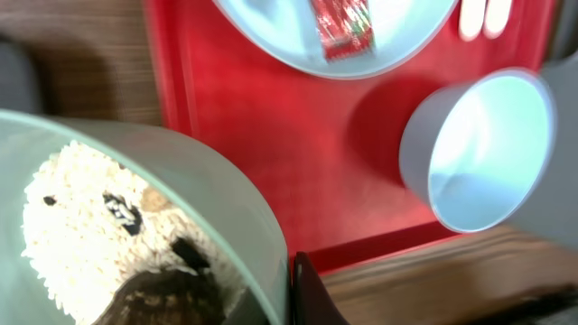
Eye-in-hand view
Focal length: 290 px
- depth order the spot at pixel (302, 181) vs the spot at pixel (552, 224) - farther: The spot at pixel (552, 224)
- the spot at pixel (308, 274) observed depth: 3 inches
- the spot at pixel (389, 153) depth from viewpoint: 9 inches
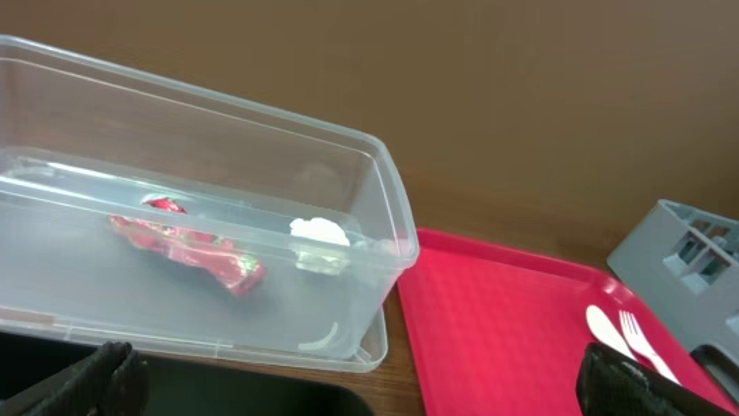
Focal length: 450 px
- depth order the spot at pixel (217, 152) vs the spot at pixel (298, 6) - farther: The spot at pixel (298, 6)
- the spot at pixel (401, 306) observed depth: 15 inches
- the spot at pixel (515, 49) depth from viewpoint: 22 inches
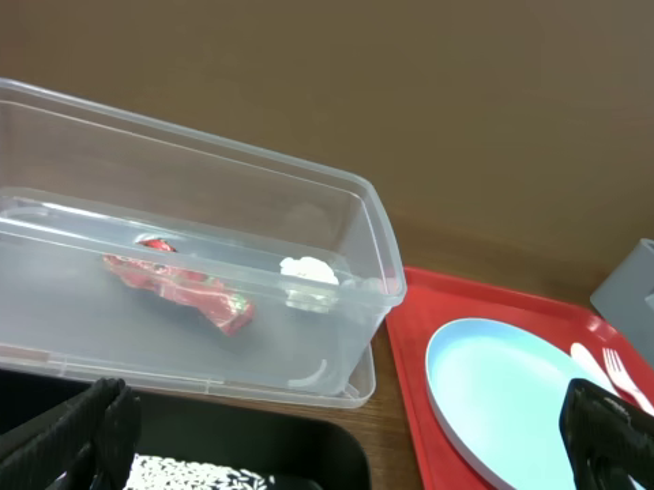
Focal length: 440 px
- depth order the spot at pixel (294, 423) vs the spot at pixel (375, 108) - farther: The spot at pixel (375, 108)
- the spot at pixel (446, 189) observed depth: 25 inches
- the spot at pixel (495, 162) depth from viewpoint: 24 inches
